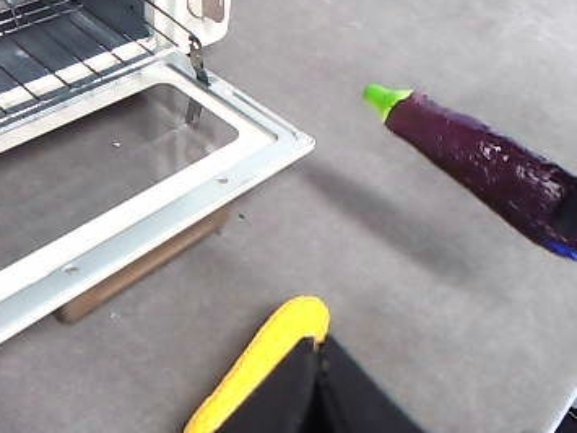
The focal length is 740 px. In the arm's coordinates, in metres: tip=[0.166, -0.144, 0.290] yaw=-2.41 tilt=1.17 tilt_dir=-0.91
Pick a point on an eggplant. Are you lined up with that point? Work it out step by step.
Eggplant: pixel (486, 165)
Where the gripper would land if it went straight down: below the picture
Error right in the picture: about 0.126 m
Error up in the picture: about 0.266 m
Picture right, in the arm's axes = (cos(yaw), sin(yaw)) = (cos(-2.41), sin(-2.41)) = (-0.744, -0.668)
Picture up, in the arm's axes = (-sin(yaw), cos(yaw)) = (0.668, -0.744)
Move = error right * picture right + error up * picture up = 0.126 * (-0.744, -0.668) + 0.266 * (0.668, -0.744) = (0.084, -0.282) m
Goal = tip + move = (0.166, -0.144) + (0.084, -0.282) = (0.250, -0.426) m
Distance to move = sqrt(0.084^2 + (-0.282)^2) = 0.294 m
Lined up (within 0.02 m)? 0.294 >= 0.02, so no
